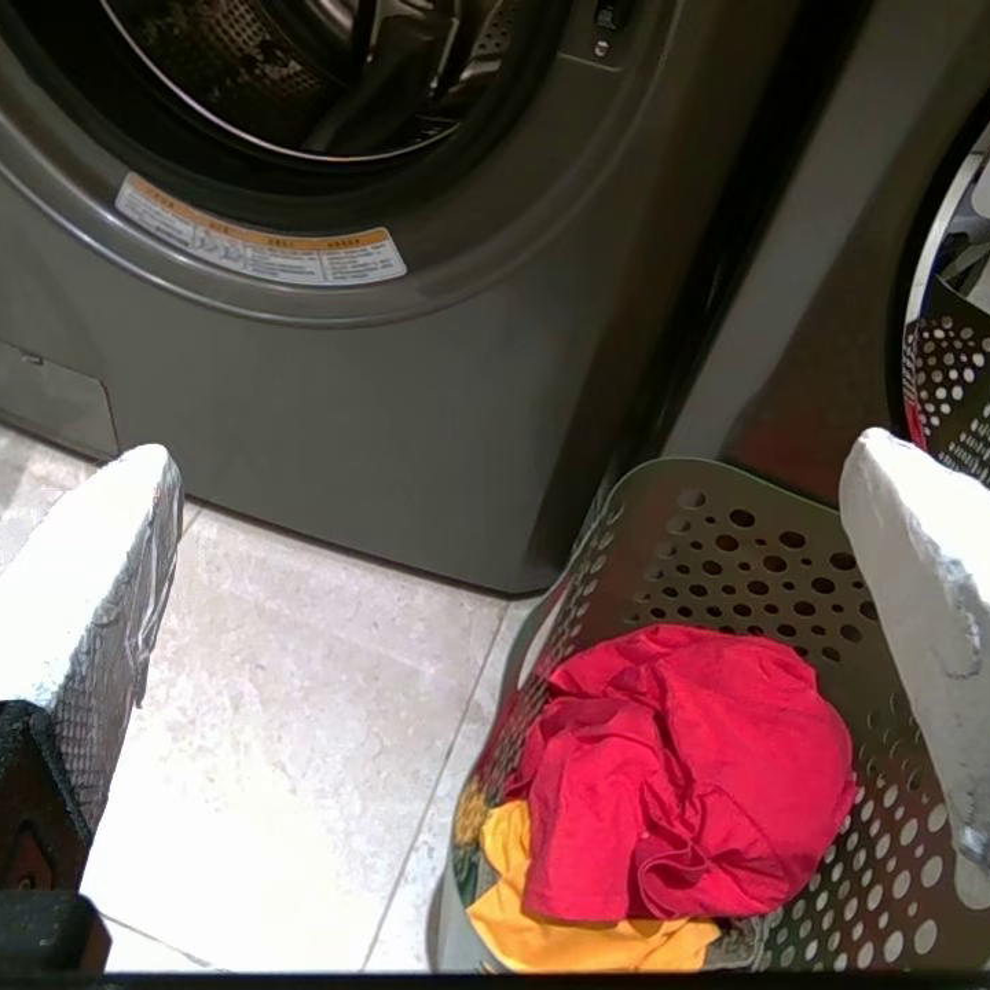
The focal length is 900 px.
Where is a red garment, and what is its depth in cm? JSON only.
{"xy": [685, 772], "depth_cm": 65.0}
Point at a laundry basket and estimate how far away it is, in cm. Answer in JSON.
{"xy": [715, 552], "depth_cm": 69.2}
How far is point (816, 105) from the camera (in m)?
0.490
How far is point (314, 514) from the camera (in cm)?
87.4
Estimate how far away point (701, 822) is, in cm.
62.6
